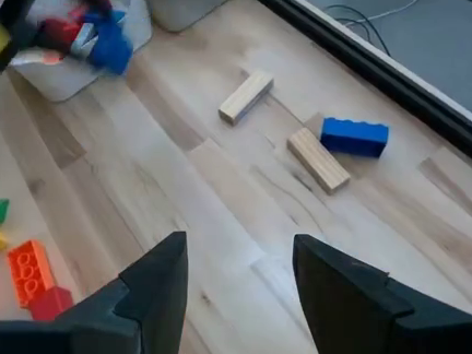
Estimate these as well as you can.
(1) Lining up with the red block @ [51, 303] — what's the left/right and up/down move for the gripper?
Solution: Left 15.9 centimetres, down 16.4 centimetres.
(2) What's the left-right separation from the fingertips to the blue brick @ [350, 137]?
Solution: Right 13.2 centimetres.
(3) What's the distance from my viewpoint to the red block @ [51, 303]?
Solution: 33.4 centimetres.
